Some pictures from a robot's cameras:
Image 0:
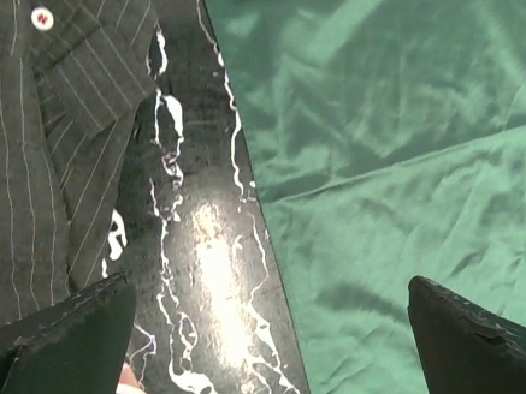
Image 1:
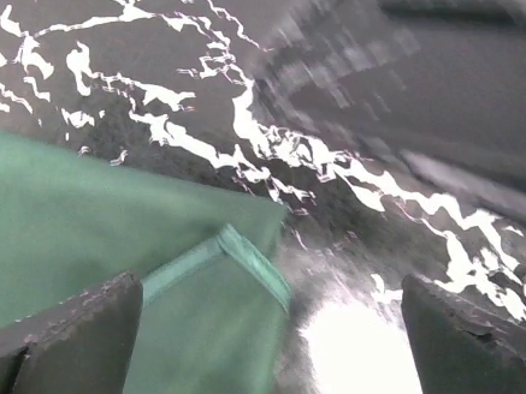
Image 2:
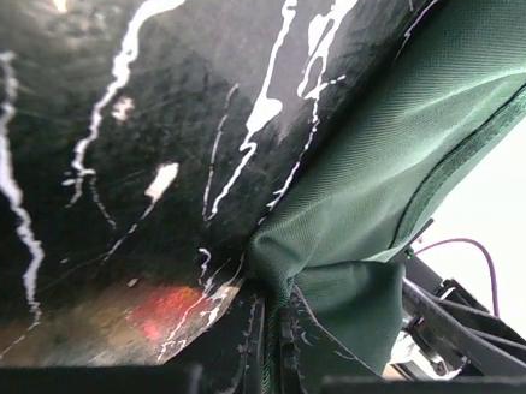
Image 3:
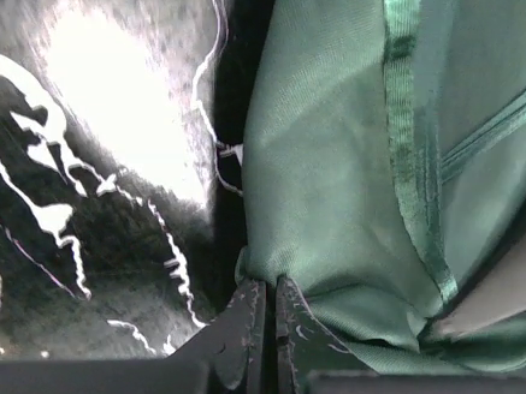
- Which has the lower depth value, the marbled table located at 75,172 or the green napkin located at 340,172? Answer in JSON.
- {"answer": "marbled table"}
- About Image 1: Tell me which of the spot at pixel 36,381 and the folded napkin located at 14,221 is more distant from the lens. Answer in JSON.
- {"answer": "folded napkin located at 14,221"}
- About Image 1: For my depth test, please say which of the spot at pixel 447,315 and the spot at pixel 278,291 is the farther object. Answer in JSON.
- {"answer": "spot at pixel 278,291"}
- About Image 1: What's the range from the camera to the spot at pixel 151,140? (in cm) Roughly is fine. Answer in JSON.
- {"answer_cm": 21}
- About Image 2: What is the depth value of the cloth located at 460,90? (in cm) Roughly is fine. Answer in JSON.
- {"answer_cm": 11}
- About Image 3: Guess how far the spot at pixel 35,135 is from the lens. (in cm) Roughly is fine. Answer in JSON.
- {"answer_cm": 11}
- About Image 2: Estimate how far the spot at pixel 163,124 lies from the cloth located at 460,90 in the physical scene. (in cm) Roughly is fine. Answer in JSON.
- {"answer_cm": 8}
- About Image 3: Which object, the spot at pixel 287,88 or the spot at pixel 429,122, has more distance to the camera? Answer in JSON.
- {"answer": "spot at pixel 429,122"}
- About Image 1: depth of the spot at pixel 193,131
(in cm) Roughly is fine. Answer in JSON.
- {"answer_cm": 22}
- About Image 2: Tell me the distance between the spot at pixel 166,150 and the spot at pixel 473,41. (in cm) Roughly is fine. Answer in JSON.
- {"answer_cm": 8}
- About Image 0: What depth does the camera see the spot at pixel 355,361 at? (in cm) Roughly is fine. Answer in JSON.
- {"answer_cm": 37}
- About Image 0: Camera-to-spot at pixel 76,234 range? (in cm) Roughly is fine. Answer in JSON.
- {"answer_cm": 29}
